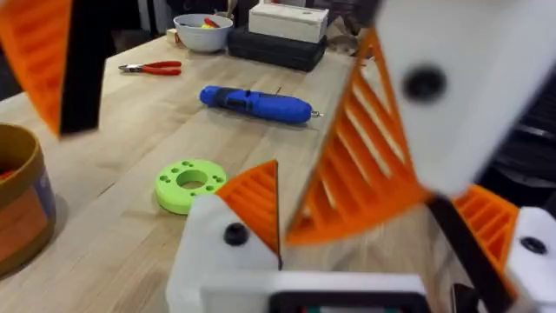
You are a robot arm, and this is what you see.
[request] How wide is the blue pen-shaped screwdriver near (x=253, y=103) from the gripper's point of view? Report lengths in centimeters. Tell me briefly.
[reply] The blue pen-shaped screwdriver near (x=253, y=103) is roughly 4.4 cm across.
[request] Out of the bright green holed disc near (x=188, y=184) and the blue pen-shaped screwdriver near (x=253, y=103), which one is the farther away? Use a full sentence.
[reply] Checking the bright green holed disc near (x=188, y=184) against the blue pen-shaped screwdriver near (x=253, y=103), the farther from the camera turns out to be the blue pen-shaped screwdriver.
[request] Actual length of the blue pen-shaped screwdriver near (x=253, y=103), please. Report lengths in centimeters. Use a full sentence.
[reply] The real-world length of the blue pen-shaped screwdriver near (x=253, y=103) comes to approximately 23.1 cm.
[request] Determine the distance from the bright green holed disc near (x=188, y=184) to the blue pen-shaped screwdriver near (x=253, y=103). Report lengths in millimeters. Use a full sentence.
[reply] The straight-line distance between the bright green holed disc near (x=188, y=184) and the blue pen-shaped screwdriver near (x=253, y=103) is 209 mm.
